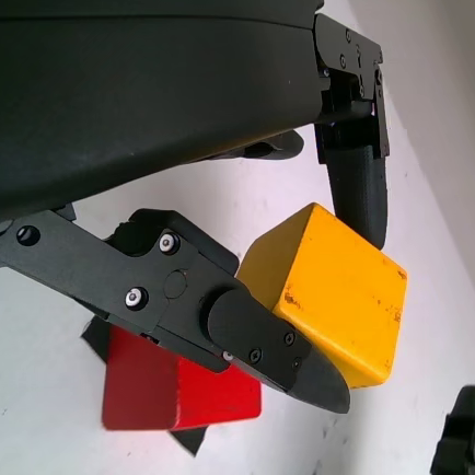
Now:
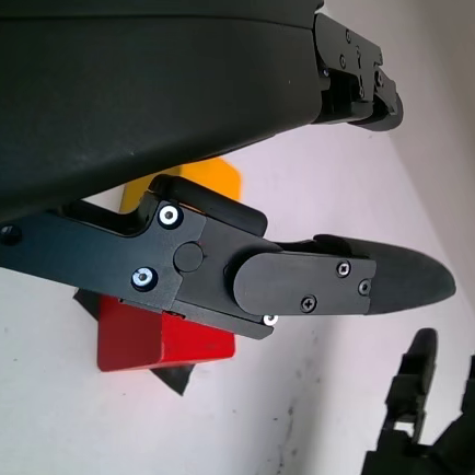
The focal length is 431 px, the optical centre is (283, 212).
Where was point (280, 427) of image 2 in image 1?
out of view
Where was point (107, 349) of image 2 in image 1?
[114, 401]
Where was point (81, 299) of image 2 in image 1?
[89, 338]
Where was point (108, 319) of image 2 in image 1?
[118, 363]
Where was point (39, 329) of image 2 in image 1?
[39, 375]
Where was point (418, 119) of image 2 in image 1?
[453, 158]
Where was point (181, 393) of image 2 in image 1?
[194, 453]
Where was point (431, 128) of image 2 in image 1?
[466, 168]
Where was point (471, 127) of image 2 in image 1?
out of view
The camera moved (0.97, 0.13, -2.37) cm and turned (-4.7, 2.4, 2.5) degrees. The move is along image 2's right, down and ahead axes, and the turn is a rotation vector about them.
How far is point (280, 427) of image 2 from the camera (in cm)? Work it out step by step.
Same point in image 1: out of view, so can't triangulate
Depth ≈ 29.5 cm
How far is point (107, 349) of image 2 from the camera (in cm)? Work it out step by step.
Same point in image 1: (114, 401)
Lens distortion: small
With the camera's turn undone = (114, 401) rotated by (4.7, -2.4, -2.5) degrees = (106, 370)
Parallax in y = 370 - 349 = 21 px
Pixels from centre = 370 - 212 = 158 px
Depth = (focal length × move down - pixels from centre × move ahead) / parallax = (431 × 0.13 - 158 × (-2.37)) / 21 = (56.03 - (-374.46)) / 21 = 430.49 / 21 = 20.5 cm
